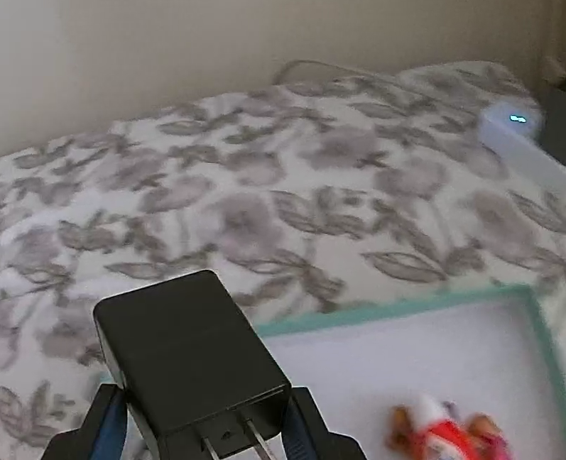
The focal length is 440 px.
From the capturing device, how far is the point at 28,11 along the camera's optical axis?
41.3 centimetres

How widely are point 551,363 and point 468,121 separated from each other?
0.27m

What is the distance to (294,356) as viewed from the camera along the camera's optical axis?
0.29m

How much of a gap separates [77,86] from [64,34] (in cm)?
7.5

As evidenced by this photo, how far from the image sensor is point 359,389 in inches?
10.51

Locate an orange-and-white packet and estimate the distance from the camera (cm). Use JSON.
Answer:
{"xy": [447, 452], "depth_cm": 18.8}

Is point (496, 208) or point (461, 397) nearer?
point (461, 397)

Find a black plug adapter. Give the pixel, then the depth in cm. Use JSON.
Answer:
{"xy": [192, 370], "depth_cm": 10.7}

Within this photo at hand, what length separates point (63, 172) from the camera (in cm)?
46.8

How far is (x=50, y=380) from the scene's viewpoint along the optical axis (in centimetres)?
29.7

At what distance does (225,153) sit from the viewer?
0.43 meters

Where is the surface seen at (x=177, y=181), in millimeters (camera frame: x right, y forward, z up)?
(-102, 419, 49)

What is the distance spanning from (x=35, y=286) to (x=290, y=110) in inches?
12.56

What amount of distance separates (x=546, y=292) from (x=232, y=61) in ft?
1.38

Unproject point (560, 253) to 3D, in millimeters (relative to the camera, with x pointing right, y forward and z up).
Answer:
(235, 313, -11)

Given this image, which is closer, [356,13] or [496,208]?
[496,208]

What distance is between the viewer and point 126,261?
0.37m

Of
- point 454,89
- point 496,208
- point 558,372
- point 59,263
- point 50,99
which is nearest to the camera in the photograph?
point 558,372

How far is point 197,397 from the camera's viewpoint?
0.10 metres
